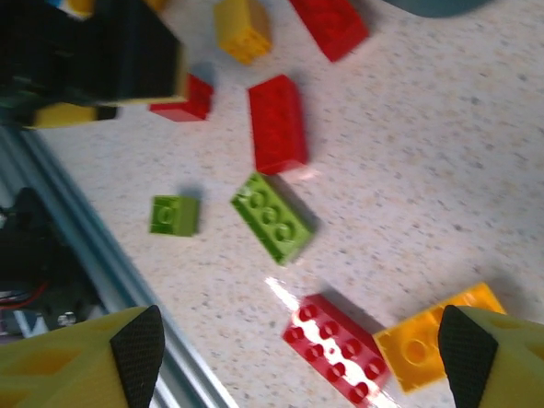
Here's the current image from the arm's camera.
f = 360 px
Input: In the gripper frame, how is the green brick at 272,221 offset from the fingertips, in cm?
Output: 1.8 centimeters left, then 5.6 centimeters down, then 14.4 centimeters forward
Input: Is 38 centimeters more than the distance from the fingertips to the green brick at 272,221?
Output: Yes
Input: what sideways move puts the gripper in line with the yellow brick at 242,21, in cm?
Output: 4.2 centimeters left
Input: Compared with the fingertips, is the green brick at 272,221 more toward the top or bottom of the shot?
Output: Top
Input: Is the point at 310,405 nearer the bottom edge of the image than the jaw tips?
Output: Yes
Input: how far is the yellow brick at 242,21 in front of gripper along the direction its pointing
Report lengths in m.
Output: 0.224 meters
